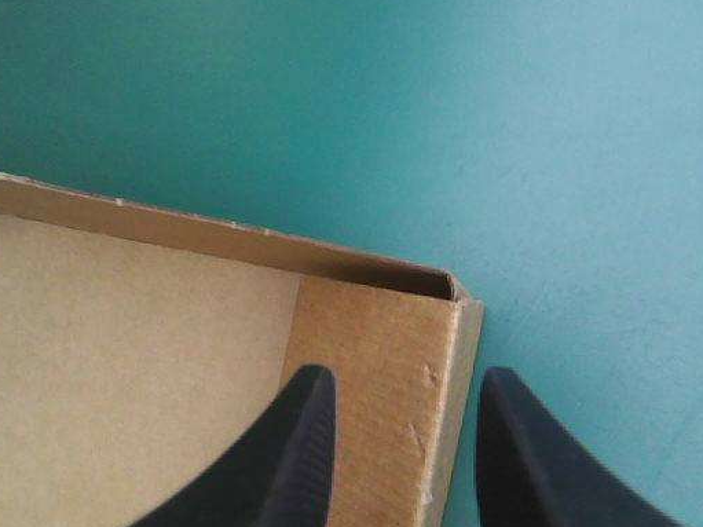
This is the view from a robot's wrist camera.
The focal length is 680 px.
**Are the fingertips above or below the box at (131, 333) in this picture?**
below

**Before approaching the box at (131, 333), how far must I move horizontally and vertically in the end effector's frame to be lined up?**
left by 139 millimeters, then down by 99 millimeters

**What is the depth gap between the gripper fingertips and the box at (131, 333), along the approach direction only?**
209 millimeters

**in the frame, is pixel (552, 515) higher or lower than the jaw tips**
lower

